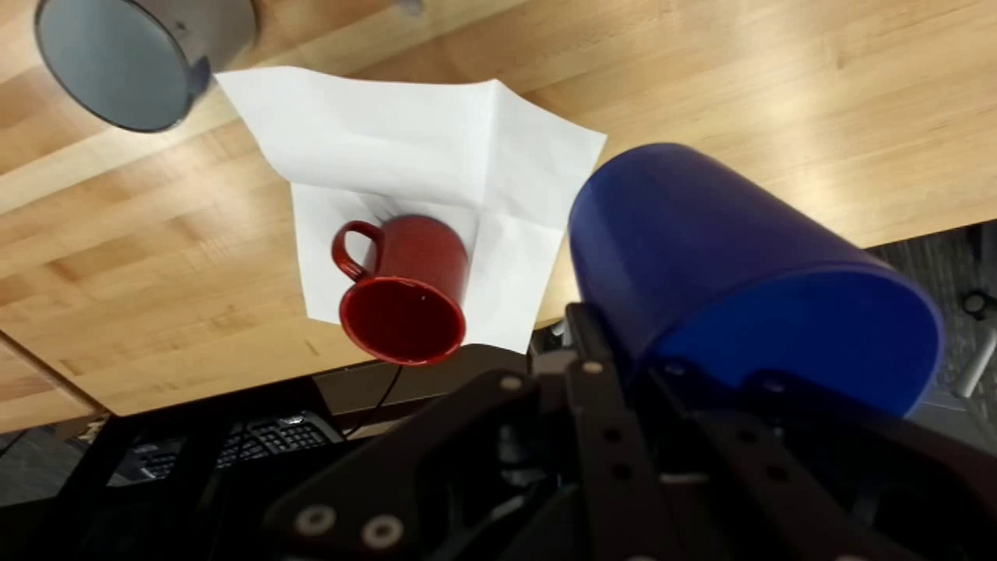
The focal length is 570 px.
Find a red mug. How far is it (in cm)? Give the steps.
Position in the image: (399, 306)
Edge pixels: (399, 217), (399, 364)
Size in pixels = 364 - 217 = 147 px
Physical size ≈ 11.3 cm
Distance from the camera = focal length · physical size / size in pixels = 570 · 11.3 / 147 = 43.8 cm
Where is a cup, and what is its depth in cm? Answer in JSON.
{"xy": [725, 287], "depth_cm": 12.3}
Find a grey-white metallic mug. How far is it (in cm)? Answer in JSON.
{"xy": [133, 51], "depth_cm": 27.5}
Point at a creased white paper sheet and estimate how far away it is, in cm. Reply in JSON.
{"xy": [455, 154], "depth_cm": 36.2}
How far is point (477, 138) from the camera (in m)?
0.344
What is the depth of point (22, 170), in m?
0.447
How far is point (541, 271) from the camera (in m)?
0.464
